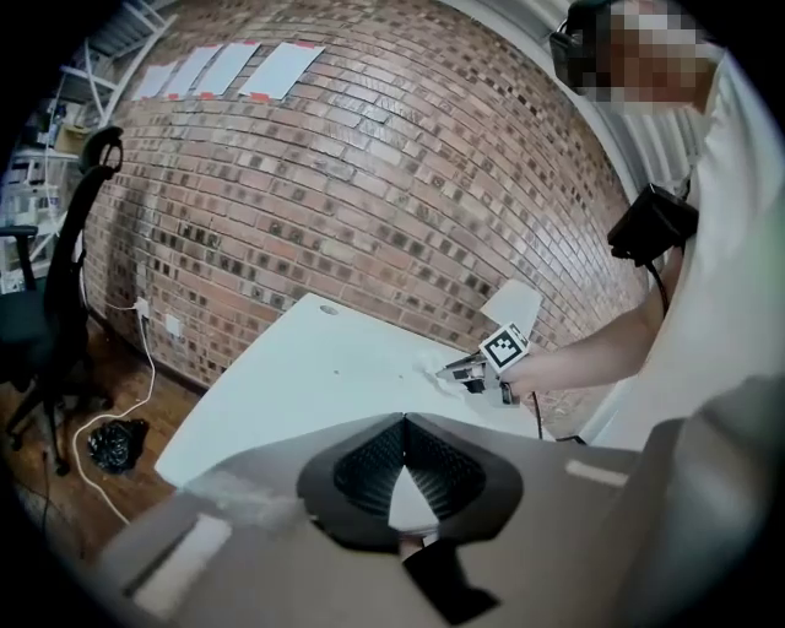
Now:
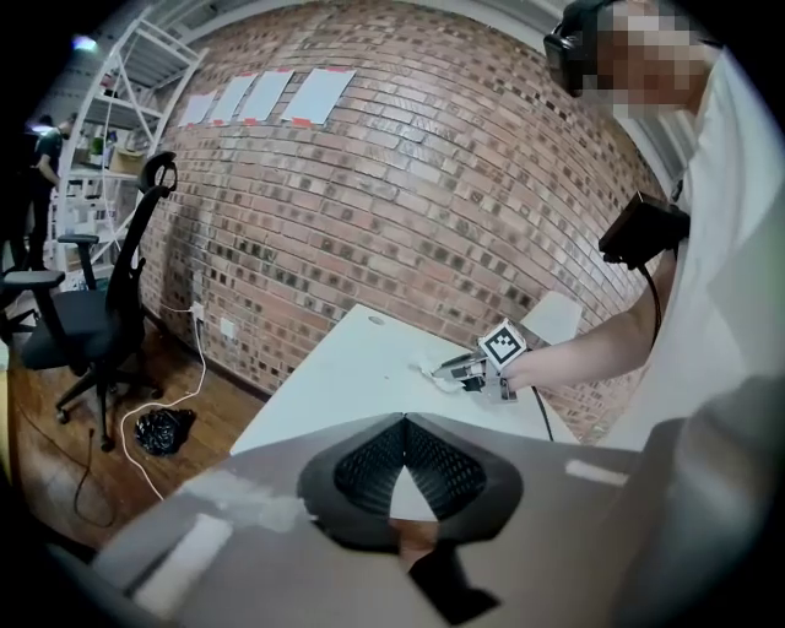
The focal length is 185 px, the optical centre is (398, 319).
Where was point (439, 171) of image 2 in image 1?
[401, 153]
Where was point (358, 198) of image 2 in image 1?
[312, 177]
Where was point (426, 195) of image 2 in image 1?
[385, 177]
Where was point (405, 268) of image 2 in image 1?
[361, 253]
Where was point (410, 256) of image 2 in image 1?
[366, 241]
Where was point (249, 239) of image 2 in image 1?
[194, 224]
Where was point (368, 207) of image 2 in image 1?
[322, 188]
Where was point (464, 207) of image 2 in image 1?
[424, 192]
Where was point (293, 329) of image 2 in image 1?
[241, 323]
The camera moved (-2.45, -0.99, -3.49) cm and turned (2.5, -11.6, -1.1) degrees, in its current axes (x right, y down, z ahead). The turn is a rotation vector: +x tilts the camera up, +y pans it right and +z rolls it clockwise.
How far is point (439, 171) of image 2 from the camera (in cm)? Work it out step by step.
Same point in image 1: (401, 153)
Lens distortion: too large to triangulate
Depth ~ 54.0 cm
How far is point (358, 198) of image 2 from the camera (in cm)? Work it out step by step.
Same point in image 1: (312, 177)
Lens distortion: too large to triangulate
Depth ~ 57.7 cm
